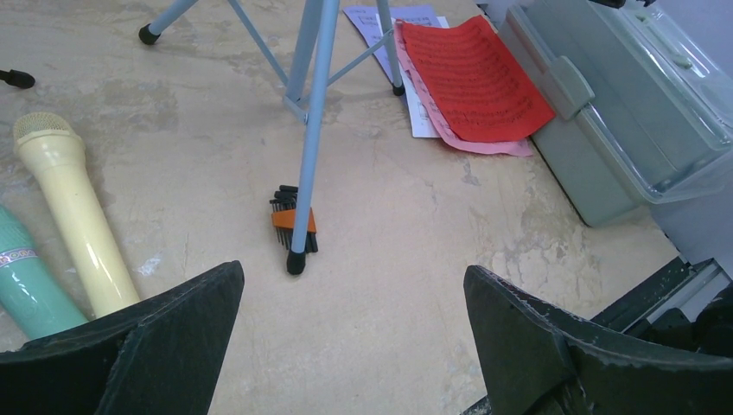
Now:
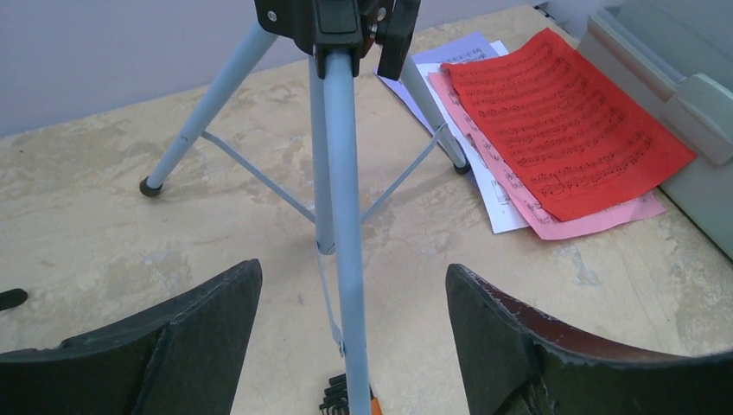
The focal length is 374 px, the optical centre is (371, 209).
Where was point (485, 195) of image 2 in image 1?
[411, 112]
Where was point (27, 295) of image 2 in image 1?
[34, 82]
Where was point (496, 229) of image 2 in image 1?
[415, 134]
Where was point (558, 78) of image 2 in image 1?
[481, 52]
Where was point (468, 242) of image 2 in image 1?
[393, 138]
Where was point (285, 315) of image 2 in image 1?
[250, 148]
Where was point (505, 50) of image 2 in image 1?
[447, 24]
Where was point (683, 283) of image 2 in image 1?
[532, 197]
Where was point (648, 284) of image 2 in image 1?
[510, 192]
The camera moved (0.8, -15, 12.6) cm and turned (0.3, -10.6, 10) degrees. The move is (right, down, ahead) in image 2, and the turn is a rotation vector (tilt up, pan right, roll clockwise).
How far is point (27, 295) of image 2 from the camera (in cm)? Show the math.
Same point in image 1: (34, 82)
Lens distortion: small
With the camera's turn undone = (34, 82) rotated by (-0.3, 10.6, -10) degrees = (129, 148)
Shift in y = 148 - 295 = -147 px
Pixels from centre = 148 - 209 = -61 px
Depth = (focal length · move down - pixels from centre · move ahead) / shift = (374 · (-15) - (-61) · 12.6) / (-147) = (-5610 - (-768.6)) / (-147) = -4841.4 / (-147) = 32.9 cm
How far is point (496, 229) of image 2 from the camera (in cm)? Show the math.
Same point in image 1: (415, 134)
Lens distortion: small
With the camera's turn undone = (415, 134) rotated by (-0.3, 10.6, -10) degrees = (473, 120)
Shift in y = 120 - 229 = -109 px
Pixels from centre = 120 - 209 = -89 px
Depth = (focal length · move down - pixels from centre · move ahead) / shift = (374 · (-15) - (-89) · 12.6) / (-109) = (-5610 - (-1121.4)) / (-109) = -4488.6 / (-109) = 41.2 cm
